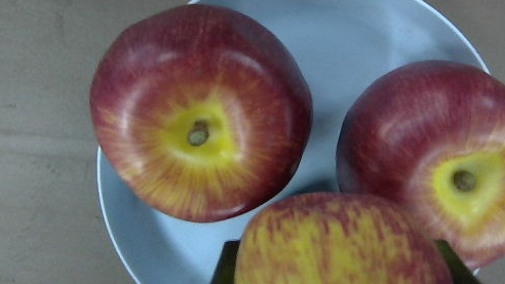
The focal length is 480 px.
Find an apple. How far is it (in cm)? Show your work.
Position in the image: (201, 102)
Endpoints: (154, 16), (250, 208)
Size in pixels = sqrt((250 - 154)^2 + (208 - 16)^2) = 215 px
Real size ≈ 7.4 cm
Depth = focal length * real size / size in pixels = 480 * 7.4 / 215 = 16.5 cm
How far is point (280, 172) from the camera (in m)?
0.163
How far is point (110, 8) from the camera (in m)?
0.215
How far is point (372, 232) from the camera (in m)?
0.122
